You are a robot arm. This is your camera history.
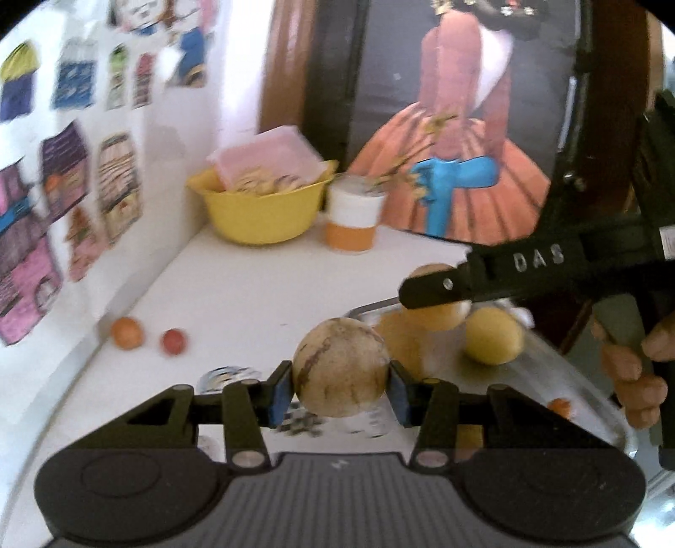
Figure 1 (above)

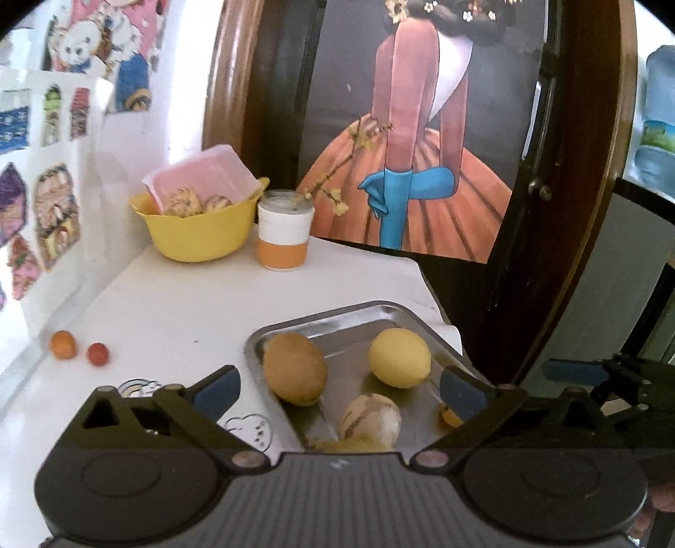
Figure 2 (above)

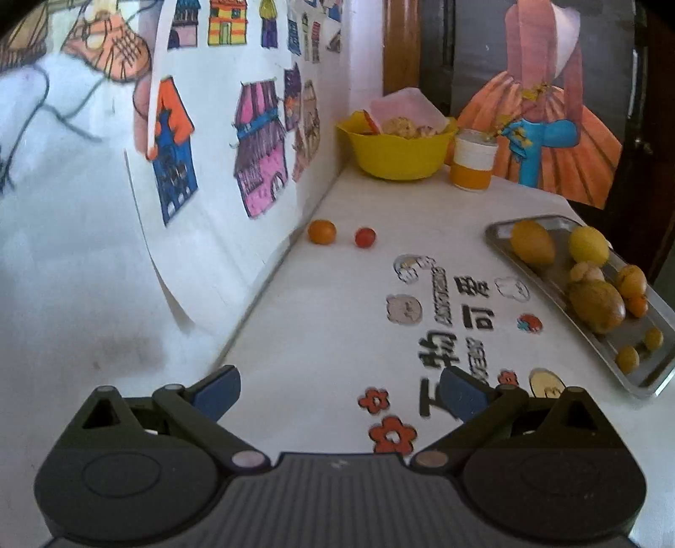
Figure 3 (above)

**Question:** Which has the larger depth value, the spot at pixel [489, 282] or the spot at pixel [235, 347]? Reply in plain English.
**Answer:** The spot at pixel [489, 282], it's more distant.

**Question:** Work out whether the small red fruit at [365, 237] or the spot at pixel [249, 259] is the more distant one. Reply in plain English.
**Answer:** The small red fruit at [365, 237], by depth.

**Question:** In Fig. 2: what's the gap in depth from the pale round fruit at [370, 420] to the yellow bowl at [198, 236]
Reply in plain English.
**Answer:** Something like 17.5 centimetres.

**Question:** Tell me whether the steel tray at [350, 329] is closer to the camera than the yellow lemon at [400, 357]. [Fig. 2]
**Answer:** No

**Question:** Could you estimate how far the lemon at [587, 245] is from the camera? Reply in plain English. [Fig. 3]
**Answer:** The depth is 30.6 centimetres.

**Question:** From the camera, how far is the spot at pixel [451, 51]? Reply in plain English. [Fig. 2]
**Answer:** That's 57.8 centimetres.

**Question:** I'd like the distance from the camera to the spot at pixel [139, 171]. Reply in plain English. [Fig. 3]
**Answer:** Close to 12.5 centimetres.

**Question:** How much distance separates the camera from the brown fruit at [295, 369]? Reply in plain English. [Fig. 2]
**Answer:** Estimated at 25.0 centimetres.

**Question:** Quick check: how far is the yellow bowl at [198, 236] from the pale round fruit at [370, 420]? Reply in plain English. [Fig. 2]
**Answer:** I get 32.6 centimetres.

